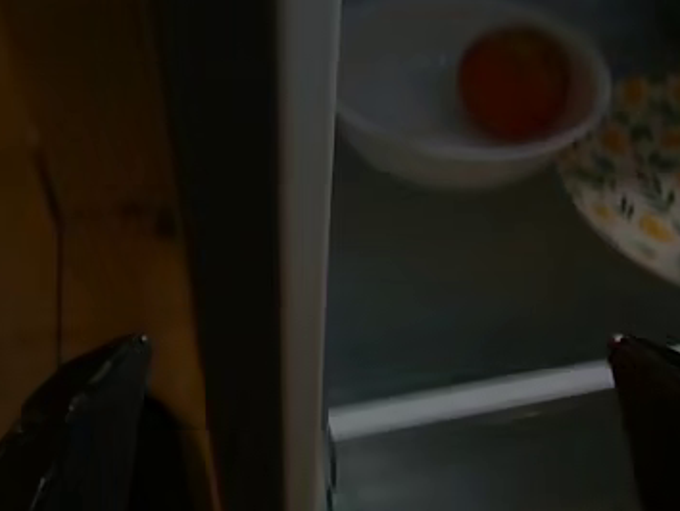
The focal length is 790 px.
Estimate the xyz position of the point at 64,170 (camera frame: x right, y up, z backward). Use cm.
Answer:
(-29.0, 9.0, -82.1)

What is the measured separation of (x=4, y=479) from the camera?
7.4cm

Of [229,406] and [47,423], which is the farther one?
[229,406]

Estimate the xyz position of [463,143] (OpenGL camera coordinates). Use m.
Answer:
(0.069, 0.062, -0.431)

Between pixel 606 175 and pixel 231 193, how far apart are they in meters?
0.305

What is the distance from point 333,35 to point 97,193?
73.8 centimetres

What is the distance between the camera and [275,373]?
23.1 cm

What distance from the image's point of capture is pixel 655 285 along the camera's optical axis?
1.274 feet

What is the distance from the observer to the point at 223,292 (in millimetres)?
204

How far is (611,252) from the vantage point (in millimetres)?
404

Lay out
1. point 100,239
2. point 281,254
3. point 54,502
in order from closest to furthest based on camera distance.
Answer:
point 54,502 → point 281,254 → point 100,239

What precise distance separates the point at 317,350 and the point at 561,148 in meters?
0.220

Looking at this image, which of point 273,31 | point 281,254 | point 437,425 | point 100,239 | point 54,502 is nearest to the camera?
point 54,502

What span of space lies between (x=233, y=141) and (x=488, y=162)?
22.9 cm

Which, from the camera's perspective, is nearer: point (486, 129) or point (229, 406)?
point (229, 406)

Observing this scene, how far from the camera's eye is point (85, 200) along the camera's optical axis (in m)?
0.847

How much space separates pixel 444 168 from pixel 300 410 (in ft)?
0.570

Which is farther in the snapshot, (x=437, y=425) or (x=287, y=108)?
(x=437, y=425)

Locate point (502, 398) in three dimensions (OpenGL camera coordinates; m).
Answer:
(0.070, -0.061, -0.333)

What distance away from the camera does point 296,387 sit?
0.779 ft

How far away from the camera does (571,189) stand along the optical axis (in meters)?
0.413

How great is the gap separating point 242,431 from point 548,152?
0.220 meters

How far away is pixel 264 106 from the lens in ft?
0.533
